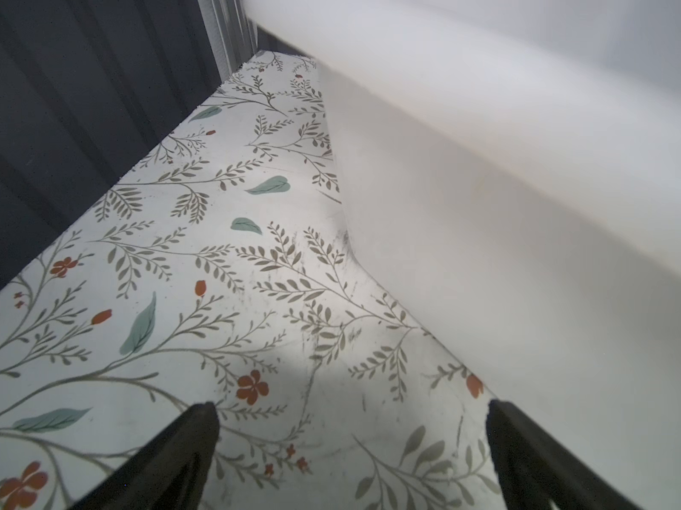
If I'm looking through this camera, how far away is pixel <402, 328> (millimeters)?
155

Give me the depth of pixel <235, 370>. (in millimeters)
142

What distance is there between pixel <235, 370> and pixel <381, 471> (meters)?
0.079

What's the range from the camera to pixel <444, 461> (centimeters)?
12.2

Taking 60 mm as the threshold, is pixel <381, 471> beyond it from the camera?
yes

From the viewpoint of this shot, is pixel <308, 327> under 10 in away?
yes

